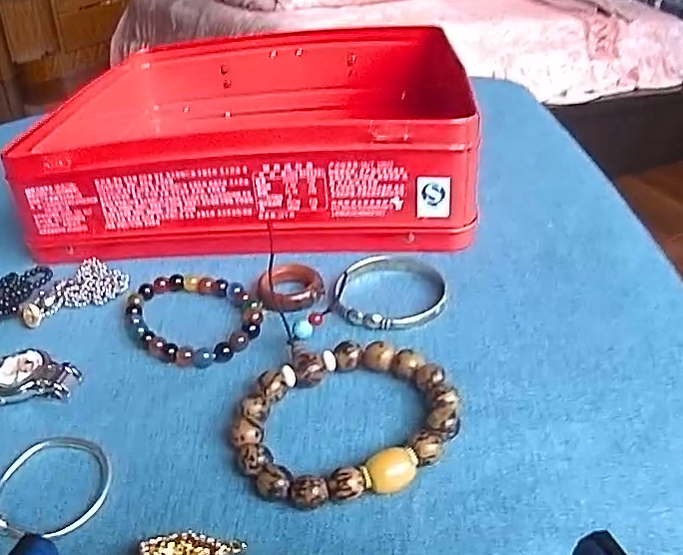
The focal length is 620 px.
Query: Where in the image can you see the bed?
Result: (x=466, y=17)
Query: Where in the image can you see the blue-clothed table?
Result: (x=566, y=416)
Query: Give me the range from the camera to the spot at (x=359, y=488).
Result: The distance between the camera and the spot at (x=359, y=488) comes out to 178 mm.
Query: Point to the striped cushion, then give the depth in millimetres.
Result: I don't see a striped cushion.
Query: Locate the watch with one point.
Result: (x=22, y=371)
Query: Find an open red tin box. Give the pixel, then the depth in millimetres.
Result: (x=247, y=157), 278 mm
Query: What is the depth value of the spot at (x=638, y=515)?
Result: The z-distance from the camera to the spot at (x=638, y=515) is 167 mm.
